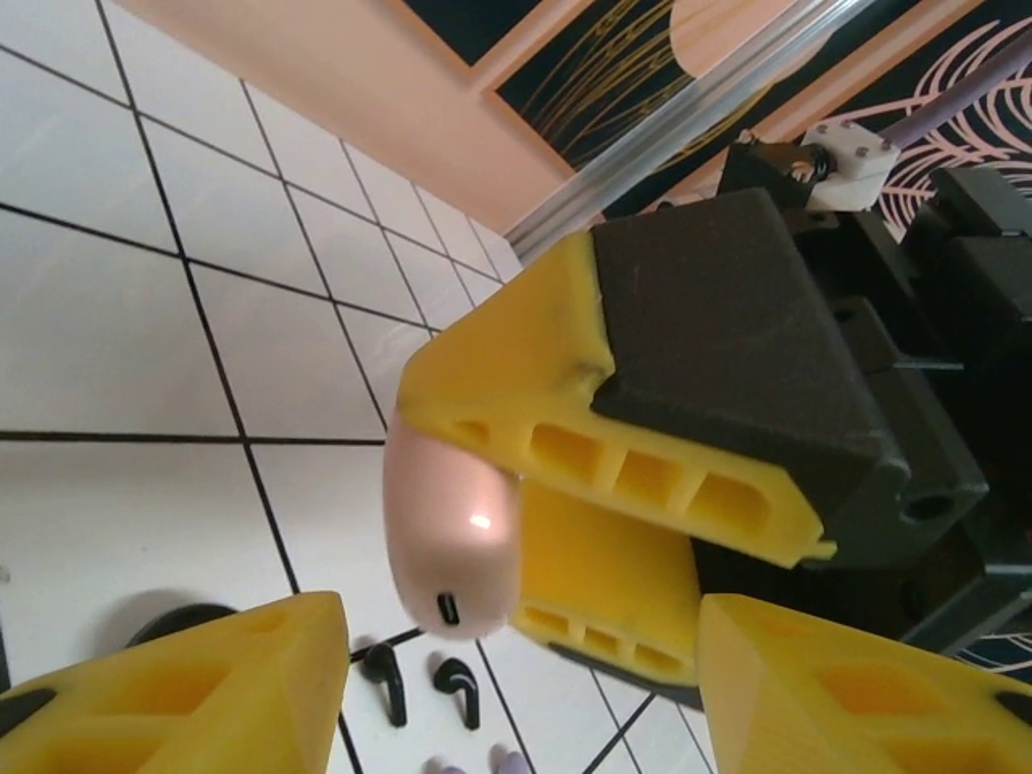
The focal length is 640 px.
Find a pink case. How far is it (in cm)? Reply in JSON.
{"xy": [452, 524], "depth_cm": 9.7}
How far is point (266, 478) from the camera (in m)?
0.272
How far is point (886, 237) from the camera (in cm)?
11.0
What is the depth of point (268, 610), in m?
0.083
